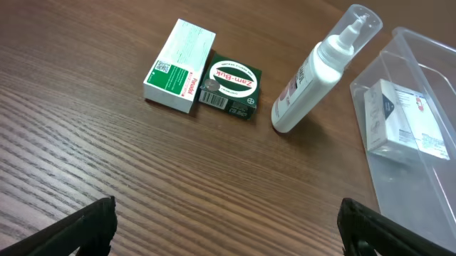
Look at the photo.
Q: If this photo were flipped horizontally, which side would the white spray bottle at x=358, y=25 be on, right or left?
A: Left
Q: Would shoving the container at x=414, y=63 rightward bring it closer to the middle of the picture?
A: No
